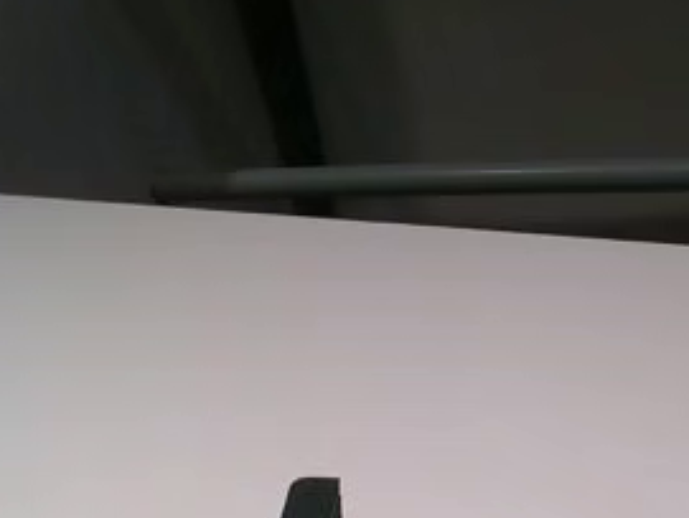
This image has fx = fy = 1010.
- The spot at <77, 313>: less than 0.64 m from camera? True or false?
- True
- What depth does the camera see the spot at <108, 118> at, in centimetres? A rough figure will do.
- Around 81 cm.
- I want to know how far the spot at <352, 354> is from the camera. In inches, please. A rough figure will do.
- I'd say 16 in.
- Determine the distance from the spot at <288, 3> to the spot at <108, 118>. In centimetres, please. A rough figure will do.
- Estimated: 25 cm.
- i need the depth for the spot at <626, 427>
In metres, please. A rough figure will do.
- The depth is 0.33 m.
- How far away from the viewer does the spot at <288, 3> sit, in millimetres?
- It's roughly 984 mm from the lens.
